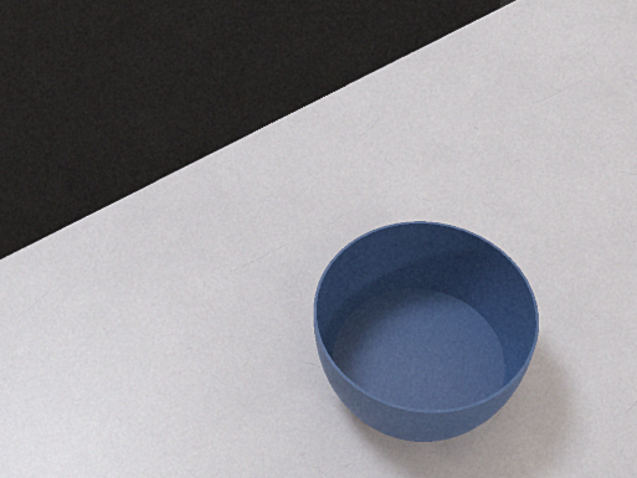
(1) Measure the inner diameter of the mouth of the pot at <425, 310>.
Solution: 4.3 in
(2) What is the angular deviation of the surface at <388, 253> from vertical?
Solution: 7°
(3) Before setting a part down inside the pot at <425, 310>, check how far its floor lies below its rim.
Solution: 1.9 in
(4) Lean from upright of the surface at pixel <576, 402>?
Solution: 90°
